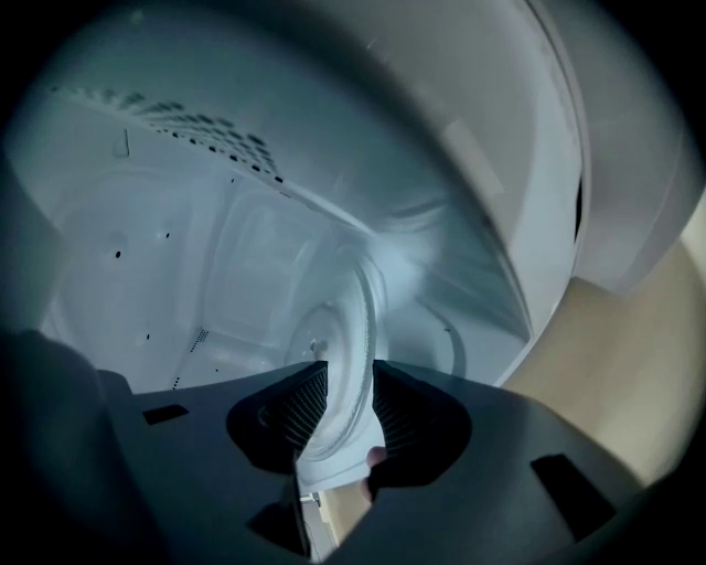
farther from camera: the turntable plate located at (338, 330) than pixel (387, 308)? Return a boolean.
True
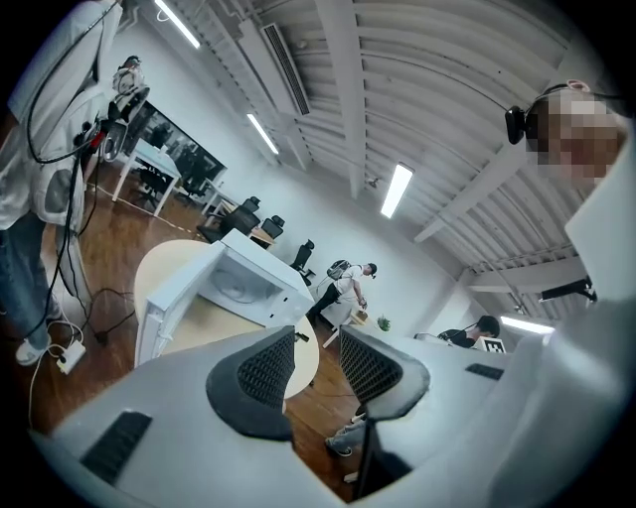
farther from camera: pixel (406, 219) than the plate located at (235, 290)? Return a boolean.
True
